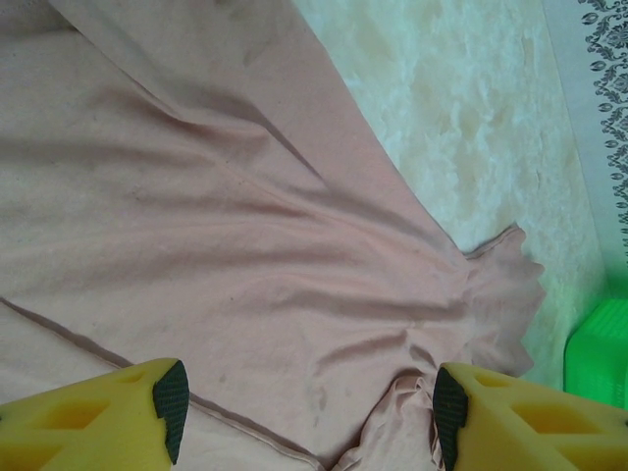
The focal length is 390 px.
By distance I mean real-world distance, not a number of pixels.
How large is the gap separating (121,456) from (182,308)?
16.7 centimetres

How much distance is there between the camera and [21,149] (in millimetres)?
173

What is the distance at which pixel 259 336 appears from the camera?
10.18 inches

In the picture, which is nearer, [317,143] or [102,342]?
[102,342]

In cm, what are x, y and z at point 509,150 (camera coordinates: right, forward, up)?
(23.1, 43.8, 10.1)

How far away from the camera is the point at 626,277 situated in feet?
2.25

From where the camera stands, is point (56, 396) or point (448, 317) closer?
point (56, 396)

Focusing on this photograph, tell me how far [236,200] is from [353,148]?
106 mm

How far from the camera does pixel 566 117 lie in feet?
1.70

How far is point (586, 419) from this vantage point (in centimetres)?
6.5

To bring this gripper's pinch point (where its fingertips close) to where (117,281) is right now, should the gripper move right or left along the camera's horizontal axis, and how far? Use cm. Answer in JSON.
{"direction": "left", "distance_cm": 10.2}

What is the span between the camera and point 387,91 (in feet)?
1.01

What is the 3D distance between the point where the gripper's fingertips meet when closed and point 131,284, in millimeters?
149

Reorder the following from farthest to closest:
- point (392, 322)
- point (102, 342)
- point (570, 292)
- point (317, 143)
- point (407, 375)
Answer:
point (570, 292) > point (407, 375) > point (392, 322) > point (317, 143) > point (102, 342)

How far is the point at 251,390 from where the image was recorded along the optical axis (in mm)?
262

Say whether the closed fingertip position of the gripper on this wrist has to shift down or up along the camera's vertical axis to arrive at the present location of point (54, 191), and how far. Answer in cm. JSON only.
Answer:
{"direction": "up", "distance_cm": 5.7}

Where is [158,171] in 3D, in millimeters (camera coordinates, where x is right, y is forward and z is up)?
(-81, 210, 37)

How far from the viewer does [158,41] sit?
20.2 centimetres

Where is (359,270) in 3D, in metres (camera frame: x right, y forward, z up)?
(0.039, 0.292, -0.024)

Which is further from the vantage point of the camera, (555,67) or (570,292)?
(570,292)

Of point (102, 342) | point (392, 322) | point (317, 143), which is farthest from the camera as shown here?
point (392, 322)

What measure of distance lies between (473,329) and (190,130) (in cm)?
35.4

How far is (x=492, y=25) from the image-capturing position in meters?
0.39

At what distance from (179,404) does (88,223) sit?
0.14 metres

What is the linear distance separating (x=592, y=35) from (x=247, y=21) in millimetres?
429

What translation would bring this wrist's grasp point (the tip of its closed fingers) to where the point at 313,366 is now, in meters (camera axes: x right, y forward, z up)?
(0.004, 0.197, -0.062)
